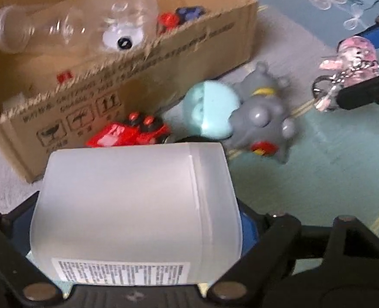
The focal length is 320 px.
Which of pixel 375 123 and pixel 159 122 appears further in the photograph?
pixel 375 123

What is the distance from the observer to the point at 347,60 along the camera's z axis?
0.217m

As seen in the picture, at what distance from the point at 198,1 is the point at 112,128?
19.0 centimetres

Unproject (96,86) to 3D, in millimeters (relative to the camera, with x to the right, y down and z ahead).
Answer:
(-63, -46, 212)

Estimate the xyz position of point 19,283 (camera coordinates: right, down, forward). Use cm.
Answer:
(-3.6, 3.0, 6.0)

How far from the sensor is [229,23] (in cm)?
26.0

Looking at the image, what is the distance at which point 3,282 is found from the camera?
0.061 metres

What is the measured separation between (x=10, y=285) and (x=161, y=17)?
29.2 centimetres

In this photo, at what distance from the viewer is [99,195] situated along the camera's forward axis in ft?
0.389

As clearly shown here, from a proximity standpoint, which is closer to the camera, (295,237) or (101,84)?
(295,237)

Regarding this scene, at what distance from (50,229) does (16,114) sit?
0.105 meters

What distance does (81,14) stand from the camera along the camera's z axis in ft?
0.913

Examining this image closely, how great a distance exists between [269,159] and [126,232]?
0.590 ft

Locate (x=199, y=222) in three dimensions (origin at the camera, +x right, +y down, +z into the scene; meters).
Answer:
(0.004, 0.024, 0.114)

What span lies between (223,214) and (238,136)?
14.0 cm

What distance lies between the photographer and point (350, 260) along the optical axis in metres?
0.074

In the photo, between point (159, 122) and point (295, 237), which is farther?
point (159, 122)

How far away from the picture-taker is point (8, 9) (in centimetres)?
27.0

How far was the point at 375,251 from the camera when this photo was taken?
8.2cm

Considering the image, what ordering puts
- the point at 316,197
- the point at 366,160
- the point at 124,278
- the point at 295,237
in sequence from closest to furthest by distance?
1. the point at 295,237
2. the point at 124,278
3. the point at 316,197
4. the point at 366,160

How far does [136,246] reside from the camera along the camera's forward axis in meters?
0.110

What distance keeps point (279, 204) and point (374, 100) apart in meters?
0.106

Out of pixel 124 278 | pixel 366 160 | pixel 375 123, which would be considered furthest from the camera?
pixel 375 123
